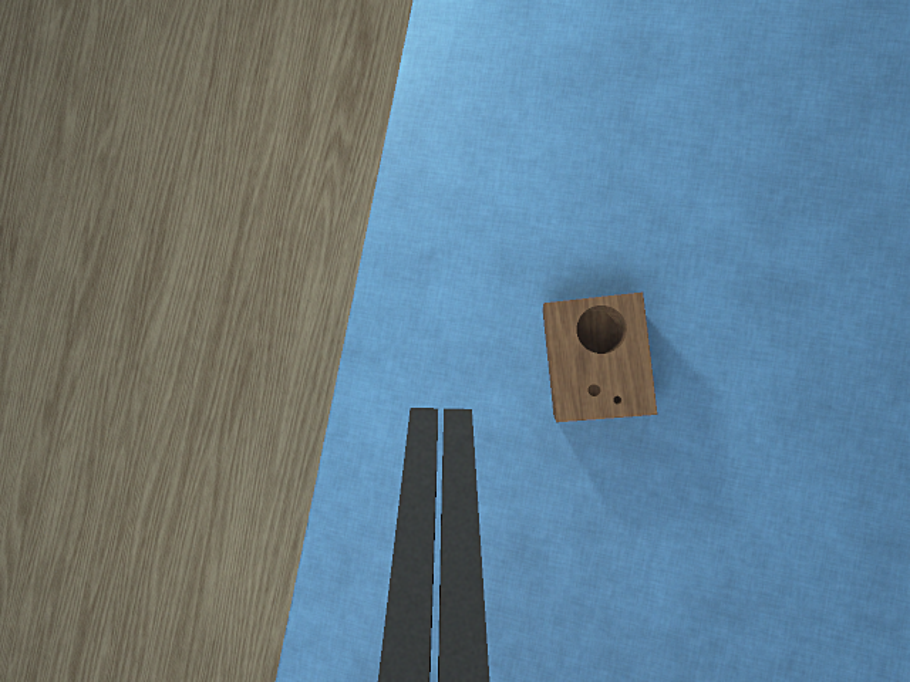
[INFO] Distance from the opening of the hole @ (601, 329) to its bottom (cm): 3.6
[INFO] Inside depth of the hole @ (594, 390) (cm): 0.8
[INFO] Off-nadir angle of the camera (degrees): 9
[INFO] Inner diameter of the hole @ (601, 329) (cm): 3.5
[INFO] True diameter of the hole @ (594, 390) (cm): 0.9
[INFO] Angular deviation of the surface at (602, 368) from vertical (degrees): 90
